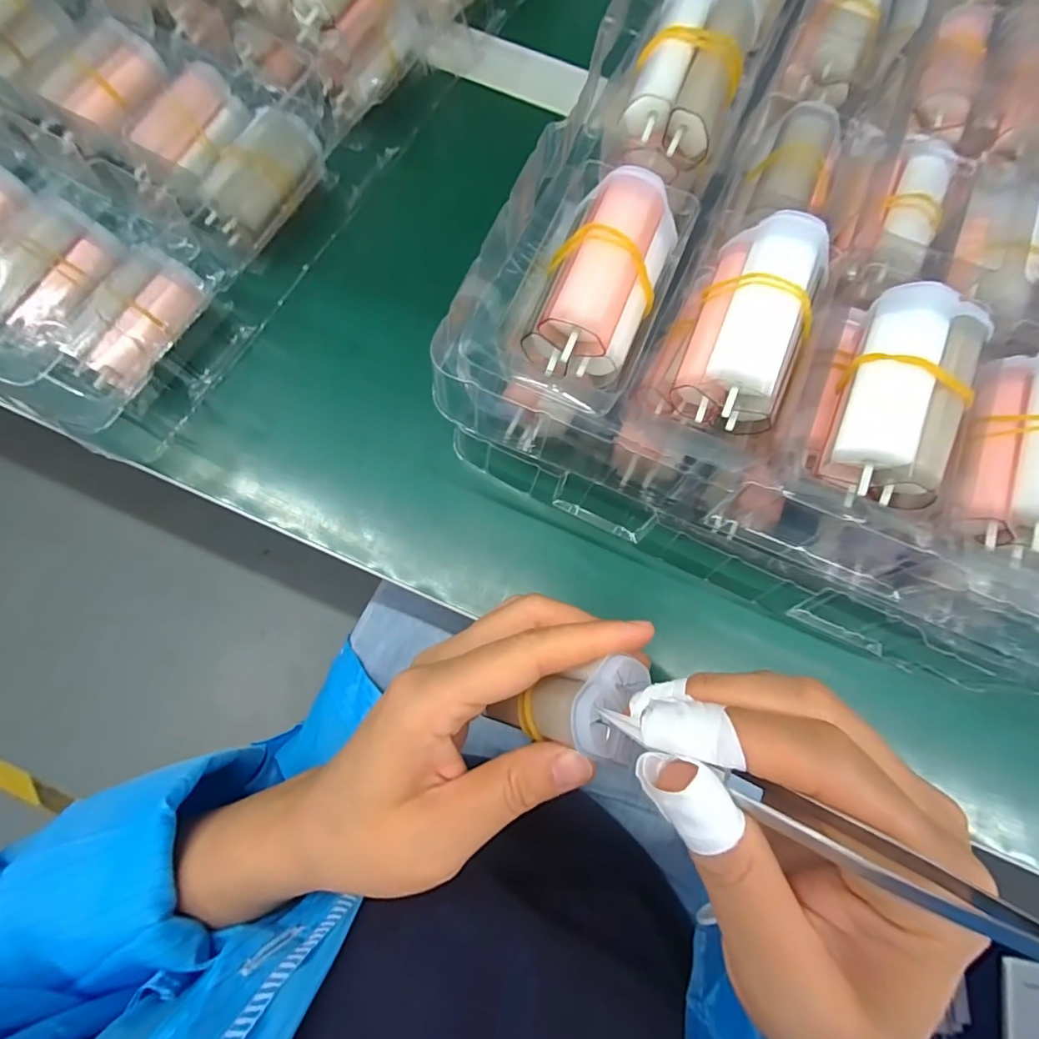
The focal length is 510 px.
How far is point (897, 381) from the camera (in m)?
0.152
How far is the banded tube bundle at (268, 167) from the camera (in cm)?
26.0
